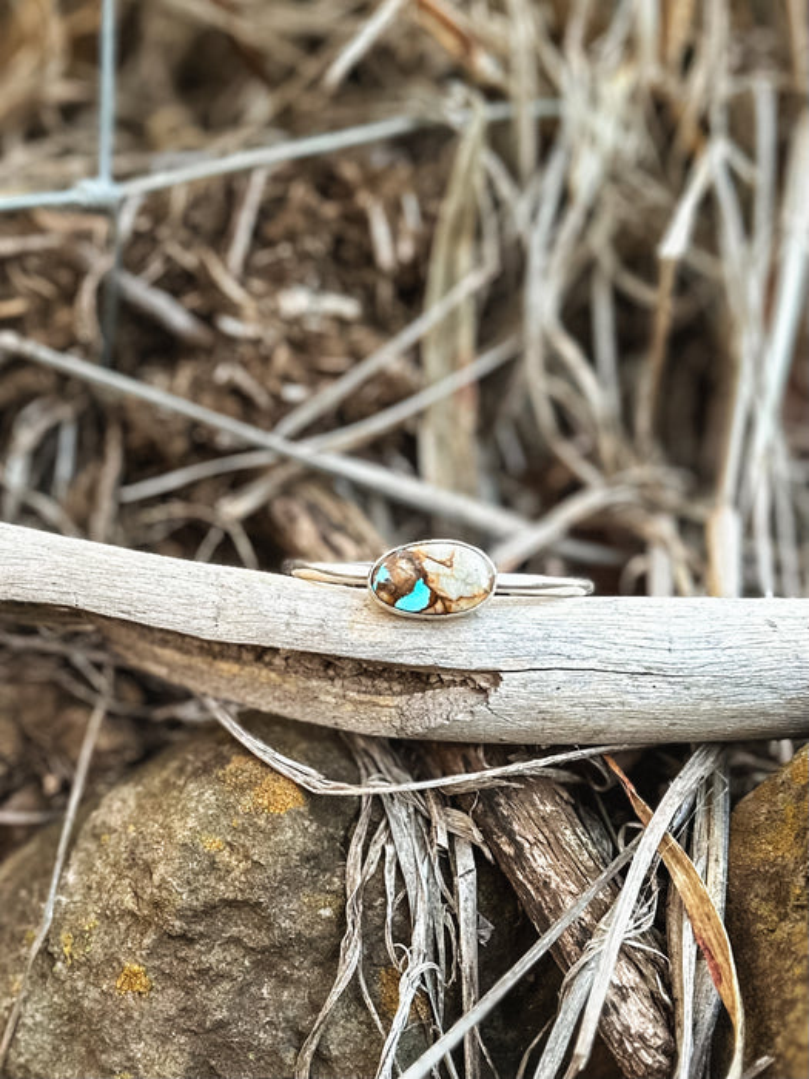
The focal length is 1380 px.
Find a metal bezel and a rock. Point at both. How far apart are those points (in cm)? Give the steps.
Metal bezel: at (415, 612), depth ≈ 26.1 cm
Rock: at (774, 916), depth ≈ 25.4 cm
Offset across the image ≈ 8.6 cm
Depth offset = 26.1 - 25.4 = 0.7 cm
Total distance = √(offset across the image² + depth offset²) = √(8.6² + 0.7²) = 8.6 cm
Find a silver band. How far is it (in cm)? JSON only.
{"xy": [501, 580], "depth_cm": 27.0}
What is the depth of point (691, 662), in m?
0.263
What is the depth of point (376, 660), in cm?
26.5
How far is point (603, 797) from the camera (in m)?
0.278
